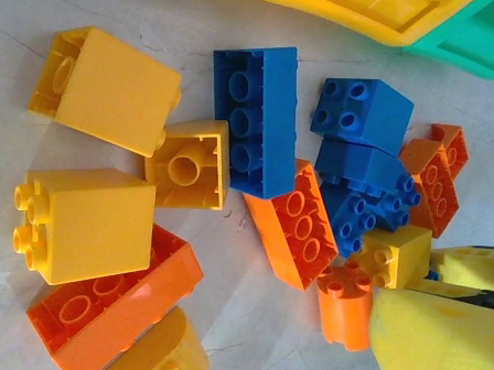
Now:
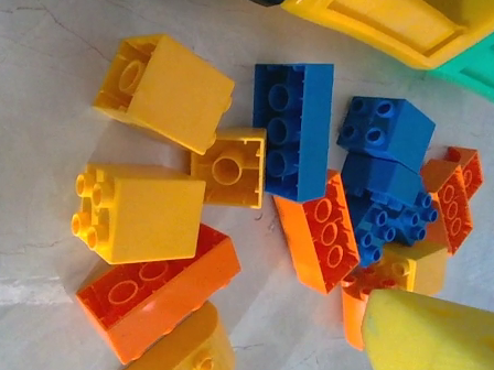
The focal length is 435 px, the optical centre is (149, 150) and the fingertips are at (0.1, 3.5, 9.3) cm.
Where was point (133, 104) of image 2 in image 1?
[62, 107]
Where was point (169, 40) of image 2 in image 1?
[99, 33]
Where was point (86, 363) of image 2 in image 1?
out of view
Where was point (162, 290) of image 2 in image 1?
[115, 307]
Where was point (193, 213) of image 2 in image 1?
[143, 222]
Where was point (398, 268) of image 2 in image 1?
[381, 256]
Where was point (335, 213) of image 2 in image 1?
[310, 205]
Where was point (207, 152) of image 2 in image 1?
[158, 153]
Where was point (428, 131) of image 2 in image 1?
[406, 112]
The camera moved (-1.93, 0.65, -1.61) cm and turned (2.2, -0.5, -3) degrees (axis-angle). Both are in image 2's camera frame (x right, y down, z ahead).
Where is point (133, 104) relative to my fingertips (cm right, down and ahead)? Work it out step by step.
In image 1: (62, 107)
Lens distortion: small
Without the rotation = (62, 107) rotated by (-2.2, 0.5, 3) degrees = (68, 119)
Parallax in x = 68 - 133 = -65 px
Pixels from centre = 68 - 149 = -81 px
Depth = (focal length * move right - pixels from centre * move ahead) / parallax = (435 * (-1.93) - (-81) * (-1.61)) / (-65) = (-839.55 - 130.41) / (-65) = -969.96 / (-65) = 14.9 cm
Right of the camera = (x - centre x) * depth / focal length = (133 - 149) * 14.9 / 435 = -0.5 cm
Down from the camera = (y - centre y) * depth / focal length = (104 - 150) * 14.9 / 435 = -1.6 cm
Offset = (right, down, depth) - fingertips = (-0.5, -1.6, 14.9) - (0.1, 3.5, 9.3) = (-0.6, -5.1, 5.6) cm
Is that point where the fingertips would close? no
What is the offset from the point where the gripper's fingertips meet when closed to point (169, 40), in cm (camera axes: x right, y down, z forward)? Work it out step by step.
In image 1: (99, 33)
Lens distortion: small
Without the rotation = (99, 33) rotated by (-2.2, 0.5, 3) degrees = (109, 49)
Parallax in x = 109 - 169 = -60 px
Pixels from centre = 109 - 149 = -40 px
Depth = (focal length * move right - pixels from centre * move ahead) / parallax = (435 * (-1.93) - (-40) * (-1.61)) / (-60) = (-839.55 - 64.4) / (-60) = -903.95 / (-60) = 15.1 cm
Right of the camera = (x - centre x) * depth / focal length = (169 - 149) * 15.1 / 435 = 0.7 cm
Down from the camera = (y - centre y) * depth / focal length = (40 - 150) * 15.1 / 435 = -3.8 cm
Offset = (right, down, depth) - fingertips = (0.7, -3.8, 15.1) - (0.1, 3.5, 9.3) = (0.6, -7.3, 5.8) cm
Is that point where the fingertips would close? no
